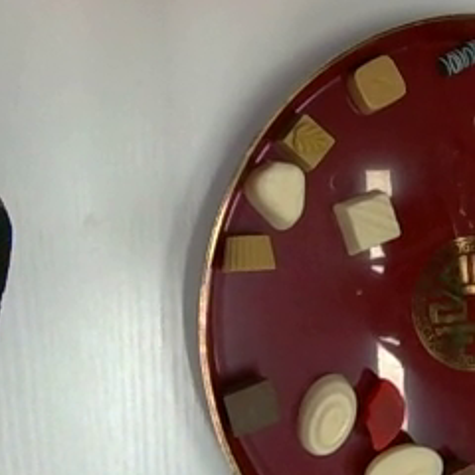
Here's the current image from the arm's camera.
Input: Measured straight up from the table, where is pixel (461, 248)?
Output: approximately 0cm
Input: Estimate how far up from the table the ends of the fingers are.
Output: approximately 23cm
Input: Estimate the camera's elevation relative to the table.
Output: approximately 38cm
